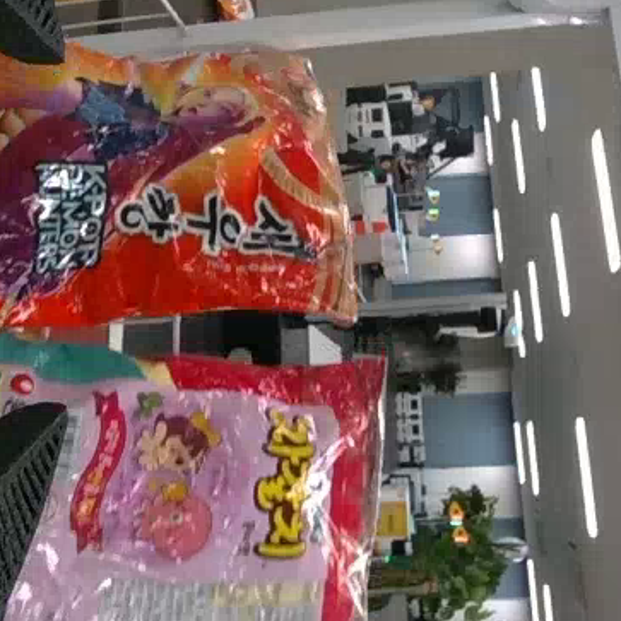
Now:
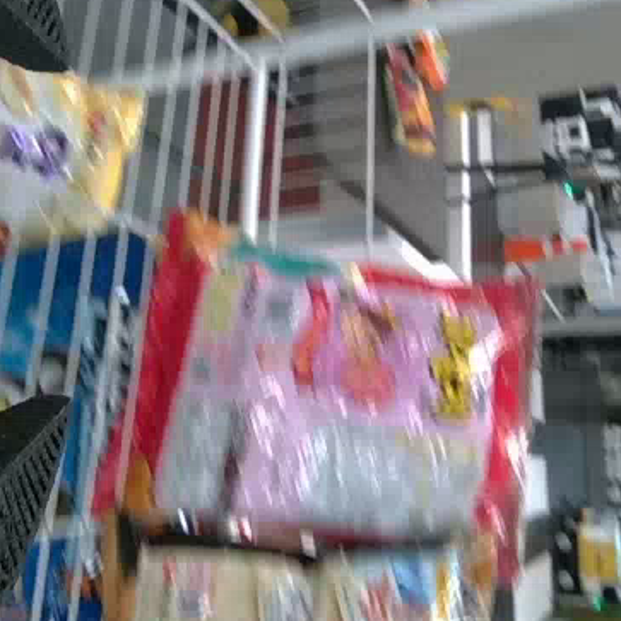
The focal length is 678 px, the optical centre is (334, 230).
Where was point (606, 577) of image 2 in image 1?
[396, 534]
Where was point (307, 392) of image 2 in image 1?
[91, 551]
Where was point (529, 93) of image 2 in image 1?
[339, 80]
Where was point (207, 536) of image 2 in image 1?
out of view
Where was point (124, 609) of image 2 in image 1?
out of view
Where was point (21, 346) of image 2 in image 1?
out of view
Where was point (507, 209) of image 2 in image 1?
hidden
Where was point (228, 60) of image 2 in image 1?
out of view
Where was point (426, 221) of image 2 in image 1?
hidden
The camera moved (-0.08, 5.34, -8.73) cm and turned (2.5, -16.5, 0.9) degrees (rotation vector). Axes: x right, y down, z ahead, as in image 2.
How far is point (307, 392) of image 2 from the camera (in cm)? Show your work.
Match in image 1: (91, 551)
Lens distortion: small
Without the rotation = (91, 551) rotated by (-2.5, 16.5, -0.9) degrees = (298, 571)
Parallax in y = 571 - 392 = 179 px
Pixels from centre = 571 - 230 = 341 px
Depth = (focal length * move down - pixels from centre * move ahead) / parallax = (678 * 5.34 - 341 * (-8.73)) / 179 = (3620.52 - (-2976.93)) / 179 = 6597.45 / 179 = 36.9 cm
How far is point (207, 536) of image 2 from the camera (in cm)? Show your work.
Match in image 1: out of view, so can't triangulate
Depth by eye ≈ 34.1 cm
